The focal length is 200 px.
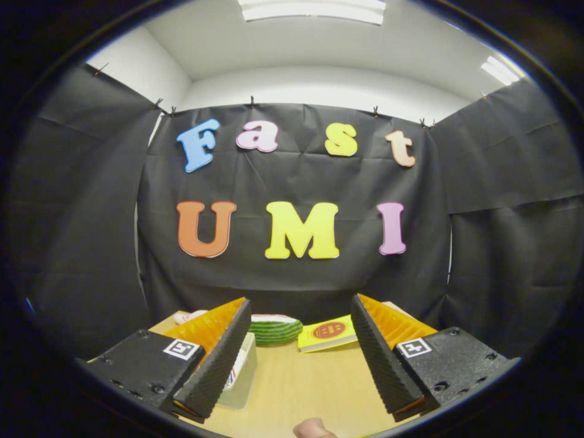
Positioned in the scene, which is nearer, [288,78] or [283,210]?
[283,210]

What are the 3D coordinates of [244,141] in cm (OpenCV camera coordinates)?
(-27.2, -50.0, 100.2)

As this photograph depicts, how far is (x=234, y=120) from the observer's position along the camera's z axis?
40.64 inches

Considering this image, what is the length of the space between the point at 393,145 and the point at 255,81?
1.16 metres

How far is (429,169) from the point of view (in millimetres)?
981

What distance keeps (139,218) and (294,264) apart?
3.064ft

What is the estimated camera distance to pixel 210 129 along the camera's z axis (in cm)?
101.4

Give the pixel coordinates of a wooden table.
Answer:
(300,383)

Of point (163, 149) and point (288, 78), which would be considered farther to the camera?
point (288, 78)

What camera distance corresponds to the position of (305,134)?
1.01 meters

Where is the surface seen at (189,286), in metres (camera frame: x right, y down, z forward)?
(-0.528, 0.390, 0.847)

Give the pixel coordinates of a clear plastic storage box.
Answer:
(243, 374)

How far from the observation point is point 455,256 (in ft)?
2.82

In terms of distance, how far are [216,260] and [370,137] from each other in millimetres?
1173

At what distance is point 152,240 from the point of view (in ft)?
2.85

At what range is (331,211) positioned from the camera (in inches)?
37.71

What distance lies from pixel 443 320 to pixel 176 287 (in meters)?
1.64

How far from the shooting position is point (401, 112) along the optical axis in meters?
1.07
